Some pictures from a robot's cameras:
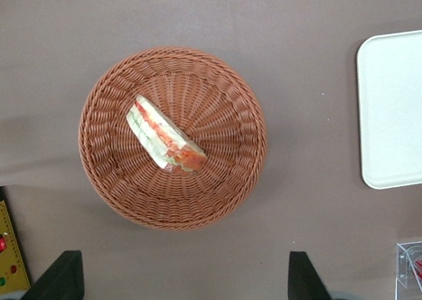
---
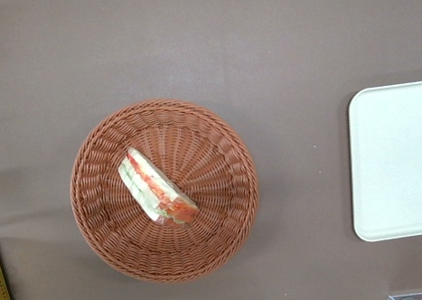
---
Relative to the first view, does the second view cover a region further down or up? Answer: up
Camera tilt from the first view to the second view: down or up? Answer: up
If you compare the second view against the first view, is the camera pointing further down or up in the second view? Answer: up
